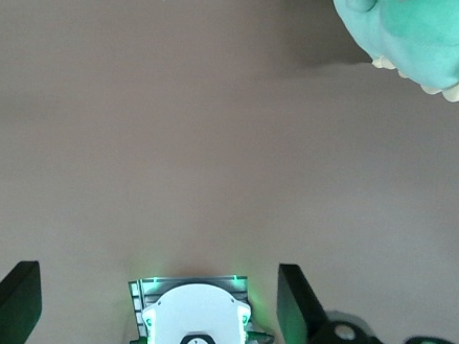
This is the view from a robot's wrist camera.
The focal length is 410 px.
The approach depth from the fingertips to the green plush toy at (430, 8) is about 140 mm.
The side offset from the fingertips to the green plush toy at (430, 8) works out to 186 mm to the right.
